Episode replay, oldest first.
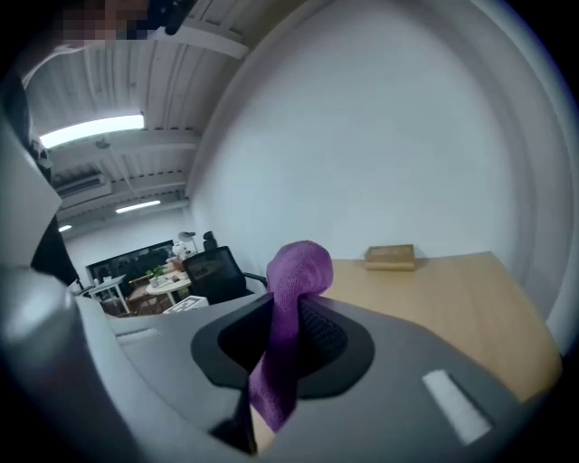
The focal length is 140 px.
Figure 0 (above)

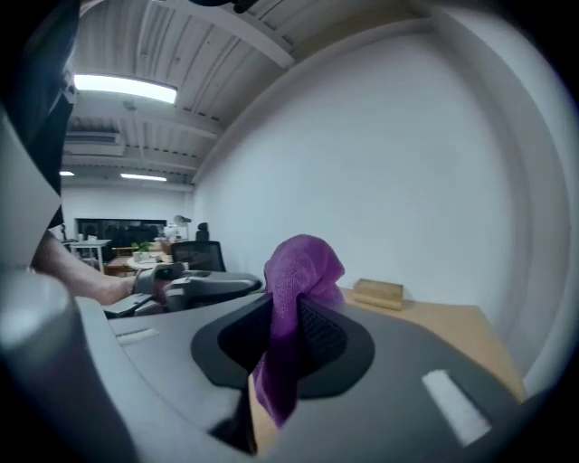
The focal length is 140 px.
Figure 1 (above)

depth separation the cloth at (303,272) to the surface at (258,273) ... 1221 mm
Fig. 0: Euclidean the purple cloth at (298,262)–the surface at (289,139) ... 959 mm
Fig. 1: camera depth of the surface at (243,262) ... 1510 mm
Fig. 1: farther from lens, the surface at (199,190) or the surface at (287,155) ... the surface at (199,190)
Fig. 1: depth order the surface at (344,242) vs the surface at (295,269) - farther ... the surface at (344,242)
